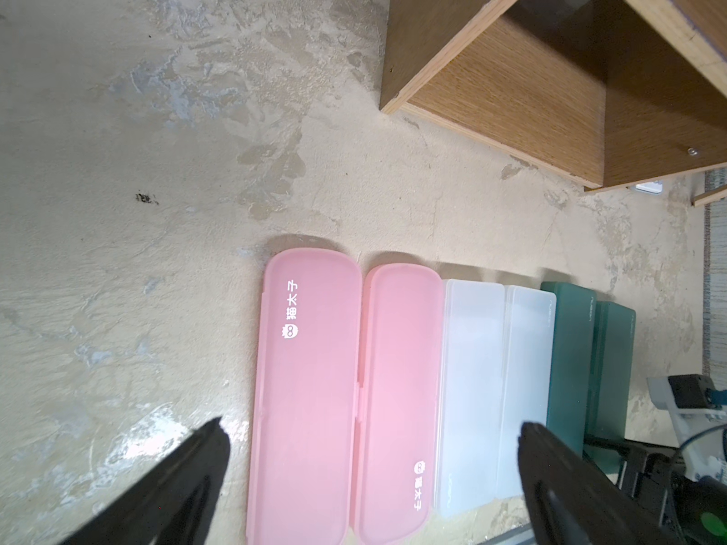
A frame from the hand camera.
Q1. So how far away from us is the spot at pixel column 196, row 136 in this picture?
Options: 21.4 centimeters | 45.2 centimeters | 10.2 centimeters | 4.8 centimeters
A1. 21.4 centimeters

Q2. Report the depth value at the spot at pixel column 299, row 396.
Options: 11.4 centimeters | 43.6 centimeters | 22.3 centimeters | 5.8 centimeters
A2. 22.3 centimeters

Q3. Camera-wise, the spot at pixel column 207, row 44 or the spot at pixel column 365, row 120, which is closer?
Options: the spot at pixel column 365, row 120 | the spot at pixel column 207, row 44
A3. the spot at pixel column 207, row 44

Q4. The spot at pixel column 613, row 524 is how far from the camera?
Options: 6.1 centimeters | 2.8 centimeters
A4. 6.1 centimeters

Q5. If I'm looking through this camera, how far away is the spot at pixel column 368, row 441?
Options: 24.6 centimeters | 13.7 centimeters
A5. 24.6 centimeters

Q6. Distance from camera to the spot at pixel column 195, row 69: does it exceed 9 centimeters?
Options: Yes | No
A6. Yes

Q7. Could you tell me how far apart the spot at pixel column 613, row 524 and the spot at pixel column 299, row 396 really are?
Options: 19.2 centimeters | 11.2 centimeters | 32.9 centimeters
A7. 19.2 centimeters

